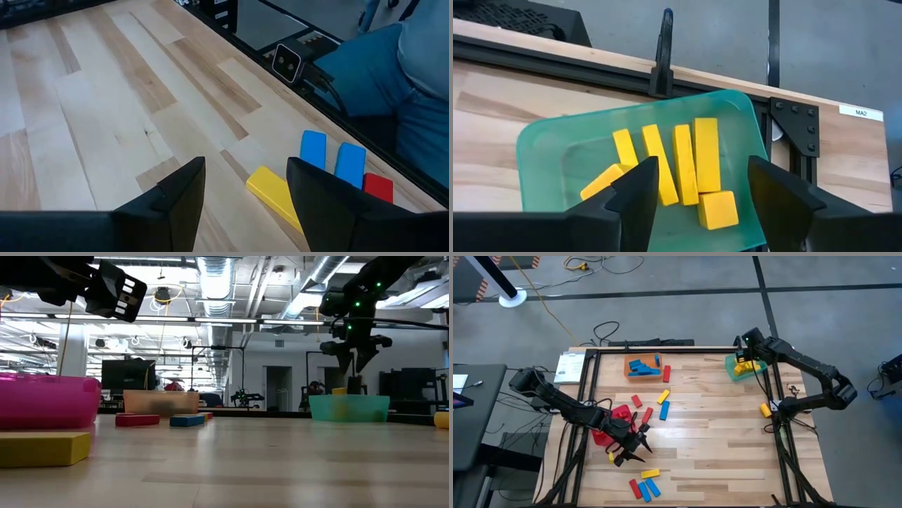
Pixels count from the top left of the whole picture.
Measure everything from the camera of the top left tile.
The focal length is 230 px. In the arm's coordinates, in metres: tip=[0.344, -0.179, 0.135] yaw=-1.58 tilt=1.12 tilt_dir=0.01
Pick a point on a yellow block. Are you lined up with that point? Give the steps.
Yellow block: at (276, 194)
Where the gripper would land if lowered straight down: (246, 246)
Error right in the picture ≈ 0.030 m
Error up in the picture ≈ 0.039 m
Picture right, in the arm's axes = (cos(yaw), sin(yaw)) = (cos(-1.58), sin(-1.58)) = (-0.009, -1.000)
Picture up, in the arm's axes = (-sin(yaw), cos(yaw)) = (1.000, -0.009)
Move = error right × picture right + error up × picture up = 0.030 × (-0.009, -1.000) + 0.039 × (1.000, -0.009) = (0.039, -0.030) m
Target = tip + move = (0.344, -0.179) + (0.039, -0.030) = (0.383, -0.209) m
Length of the move = √(0.039² + (-0.030)²) = 0.049 m
Lined up (within 0.02 m)? 0.049 ≥ 0.02, so no
